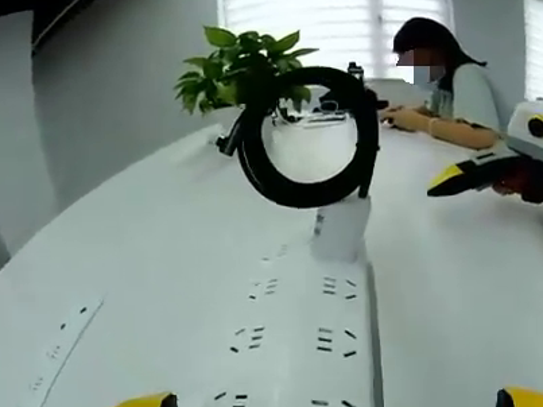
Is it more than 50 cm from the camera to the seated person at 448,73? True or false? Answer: True
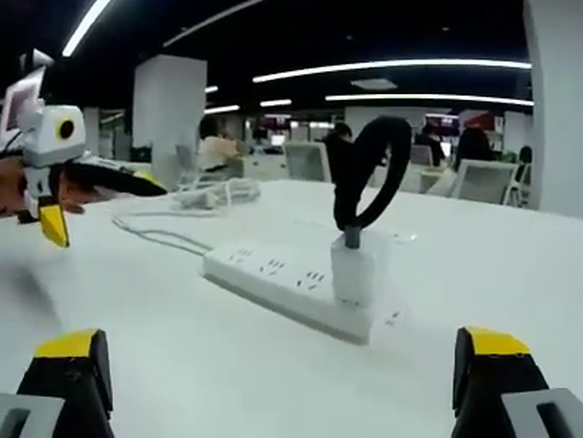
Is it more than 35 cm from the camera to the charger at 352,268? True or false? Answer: False
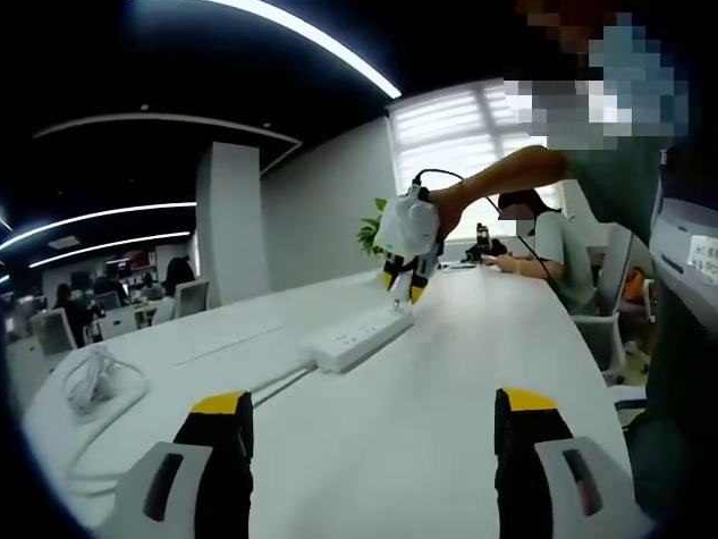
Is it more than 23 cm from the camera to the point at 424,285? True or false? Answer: True
